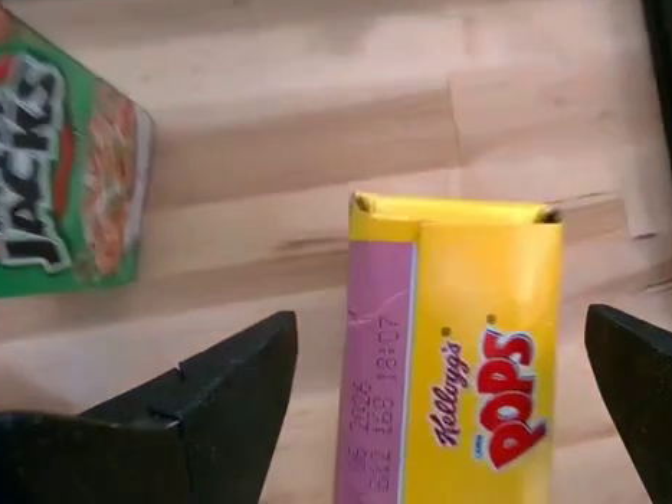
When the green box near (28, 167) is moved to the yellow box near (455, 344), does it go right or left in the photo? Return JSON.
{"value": "right"}

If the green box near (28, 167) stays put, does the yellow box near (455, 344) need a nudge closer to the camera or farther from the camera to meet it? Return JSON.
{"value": "farther"}

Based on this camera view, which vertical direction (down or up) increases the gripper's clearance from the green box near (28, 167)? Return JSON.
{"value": "down"}

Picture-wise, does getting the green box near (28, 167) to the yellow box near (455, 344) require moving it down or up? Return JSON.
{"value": "down"}

